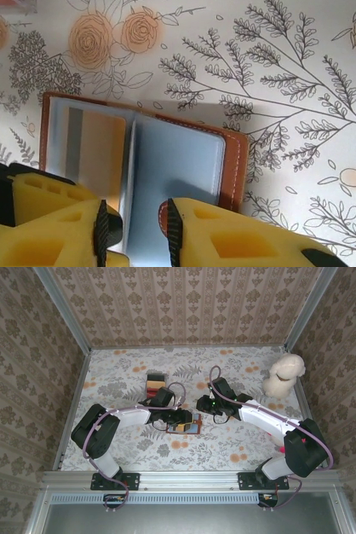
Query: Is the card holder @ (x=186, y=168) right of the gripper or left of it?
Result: right
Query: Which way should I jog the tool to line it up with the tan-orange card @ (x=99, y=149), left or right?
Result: Should be left.
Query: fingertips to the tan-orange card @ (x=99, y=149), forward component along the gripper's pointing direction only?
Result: 11.2 cm from the fingertips.
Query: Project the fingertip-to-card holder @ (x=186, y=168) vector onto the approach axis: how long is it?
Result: Roughly 7.4 cm ahead of the tips.
